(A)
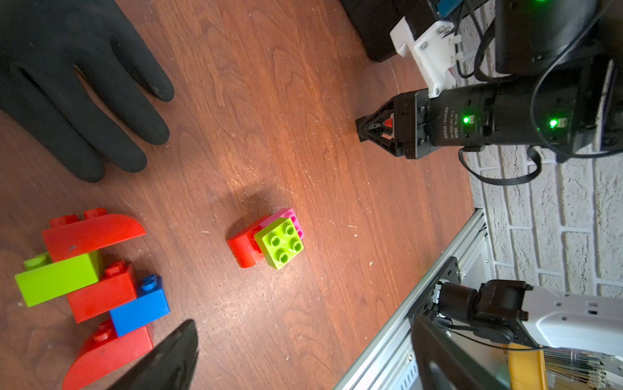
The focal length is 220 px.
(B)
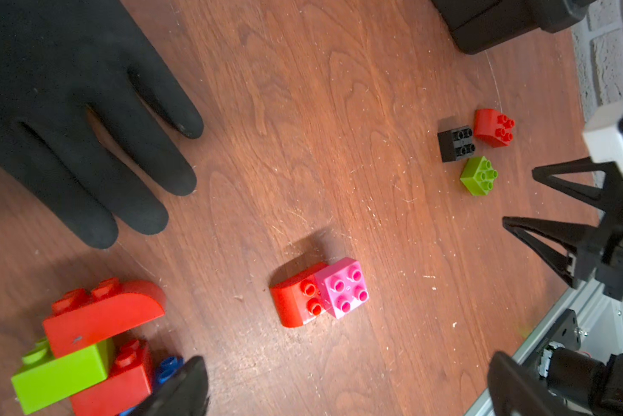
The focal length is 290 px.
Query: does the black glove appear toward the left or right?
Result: left
